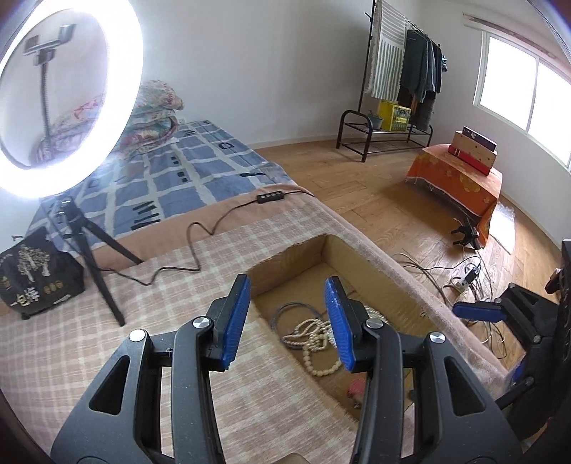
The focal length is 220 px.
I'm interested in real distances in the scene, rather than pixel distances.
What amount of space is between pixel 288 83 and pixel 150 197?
4.766 feet

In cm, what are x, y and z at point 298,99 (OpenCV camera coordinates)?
(10.4, -104.1, 161.9)

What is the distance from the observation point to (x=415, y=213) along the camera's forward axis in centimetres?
116.9

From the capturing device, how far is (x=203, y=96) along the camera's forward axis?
1219 millimetres

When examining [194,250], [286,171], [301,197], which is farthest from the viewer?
[286,171]

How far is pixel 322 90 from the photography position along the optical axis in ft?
5.476

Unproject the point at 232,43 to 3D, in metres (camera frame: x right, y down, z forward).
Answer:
(-0.356, -1.204, 1.063)

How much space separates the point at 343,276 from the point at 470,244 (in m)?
1.183

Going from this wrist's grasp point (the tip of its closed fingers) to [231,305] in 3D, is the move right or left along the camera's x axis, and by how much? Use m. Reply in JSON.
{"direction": "left", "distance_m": 0.024}

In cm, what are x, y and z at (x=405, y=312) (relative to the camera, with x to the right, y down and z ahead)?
(17.4, 12.7, 26.8)

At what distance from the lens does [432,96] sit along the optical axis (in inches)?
61.79

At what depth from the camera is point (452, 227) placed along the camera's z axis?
1090 mm

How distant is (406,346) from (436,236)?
4.030ft

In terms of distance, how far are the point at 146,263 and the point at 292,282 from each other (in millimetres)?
269

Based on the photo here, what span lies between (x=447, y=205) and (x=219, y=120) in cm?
176.1

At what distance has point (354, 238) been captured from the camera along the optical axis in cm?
42.7

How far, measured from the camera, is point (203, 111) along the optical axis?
128.2cm

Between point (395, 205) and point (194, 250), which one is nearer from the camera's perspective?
point (194, 250)

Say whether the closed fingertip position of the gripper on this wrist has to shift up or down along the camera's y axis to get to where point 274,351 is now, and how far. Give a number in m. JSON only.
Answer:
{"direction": "down", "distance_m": 0.133}

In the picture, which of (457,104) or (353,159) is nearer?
(353,159)

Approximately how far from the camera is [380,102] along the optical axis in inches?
68.05

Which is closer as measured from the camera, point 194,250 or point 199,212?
point 194,250

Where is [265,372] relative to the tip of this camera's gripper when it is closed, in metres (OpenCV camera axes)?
(-0.025, 0.152, 0.102)

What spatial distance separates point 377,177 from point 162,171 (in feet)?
4.519

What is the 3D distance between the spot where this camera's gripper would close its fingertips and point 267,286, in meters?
0.201

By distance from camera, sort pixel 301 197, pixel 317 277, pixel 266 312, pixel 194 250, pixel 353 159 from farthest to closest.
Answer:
1. pixel 353 159
2. pixel 301 197
3. pixel 194 250
4. pixel 317 277
5. pixel 266 312

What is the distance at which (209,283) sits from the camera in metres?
0.334
